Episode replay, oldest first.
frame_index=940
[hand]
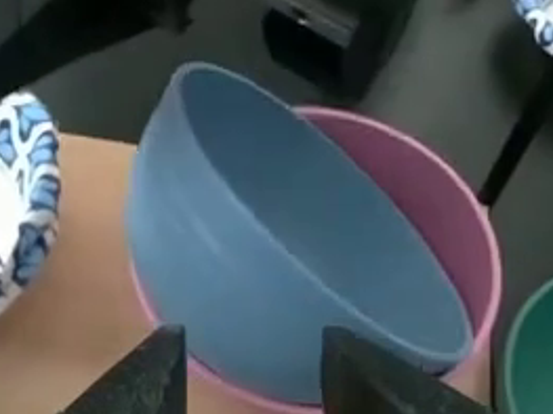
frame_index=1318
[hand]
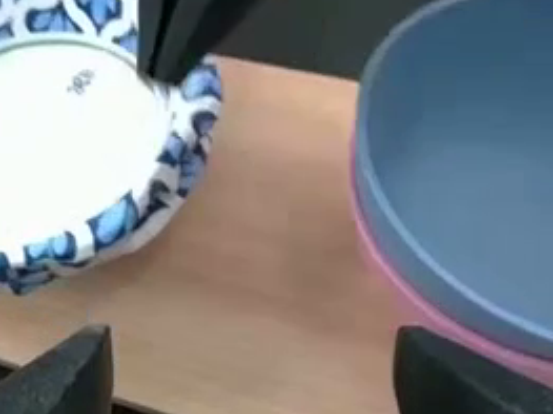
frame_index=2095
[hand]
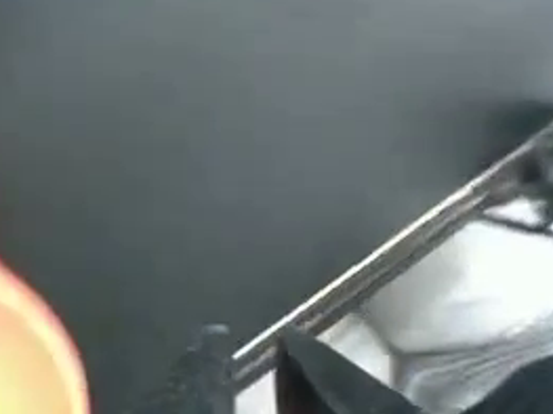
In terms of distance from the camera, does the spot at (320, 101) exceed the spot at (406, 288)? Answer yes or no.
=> No.
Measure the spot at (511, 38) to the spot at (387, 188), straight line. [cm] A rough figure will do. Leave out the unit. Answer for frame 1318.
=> 8
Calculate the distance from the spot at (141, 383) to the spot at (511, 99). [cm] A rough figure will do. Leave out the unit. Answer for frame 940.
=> 48
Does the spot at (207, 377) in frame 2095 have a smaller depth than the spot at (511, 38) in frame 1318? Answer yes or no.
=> Yes.
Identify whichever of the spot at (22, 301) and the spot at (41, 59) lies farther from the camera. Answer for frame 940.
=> spot at (22, 301)
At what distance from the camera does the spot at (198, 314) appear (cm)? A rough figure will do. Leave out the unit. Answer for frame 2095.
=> 31
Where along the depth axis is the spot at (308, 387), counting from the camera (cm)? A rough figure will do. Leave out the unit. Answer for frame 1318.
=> 29
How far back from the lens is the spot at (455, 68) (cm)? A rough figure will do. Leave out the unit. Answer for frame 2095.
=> 34
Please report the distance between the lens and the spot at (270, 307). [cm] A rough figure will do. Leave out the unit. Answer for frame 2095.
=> 34
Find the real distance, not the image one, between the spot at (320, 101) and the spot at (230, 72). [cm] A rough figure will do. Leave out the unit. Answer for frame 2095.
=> 5
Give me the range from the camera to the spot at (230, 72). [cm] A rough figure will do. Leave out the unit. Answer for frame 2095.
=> 27
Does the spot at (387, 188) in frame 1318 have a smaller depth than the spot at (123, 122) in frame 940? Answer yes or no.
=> Yes.
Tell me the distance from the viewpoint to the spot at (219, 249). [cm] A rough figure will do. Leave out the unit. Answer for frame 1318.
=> 32
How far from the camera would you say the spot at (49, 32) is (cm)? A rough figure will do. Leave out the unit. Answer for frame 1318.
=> 35
